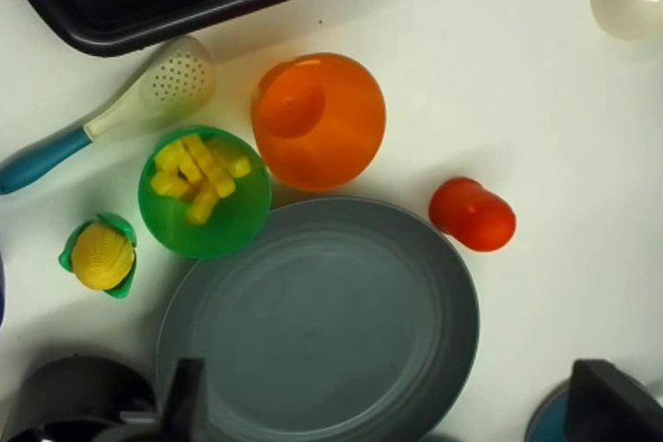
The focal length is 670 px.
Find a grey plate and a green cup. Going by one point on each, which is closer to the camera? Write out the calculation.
Grey plate: at (321, 321), depth ≈ 52.6 cm
Green cup: at (206, 225), depth ≈ 42.9 cm
Comparison: 42.9 < 52.6
Closer to the camera: green cup
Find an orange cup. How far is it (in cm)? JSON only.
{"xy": [343, 138], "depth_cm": 43.0}
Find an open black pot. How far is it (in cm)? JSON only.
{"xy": [79, 394], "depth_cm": 44.2}
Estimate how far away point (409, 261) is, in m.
0.506
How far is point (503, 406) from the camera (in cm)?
60.5
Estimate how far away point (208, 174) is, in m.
0.434
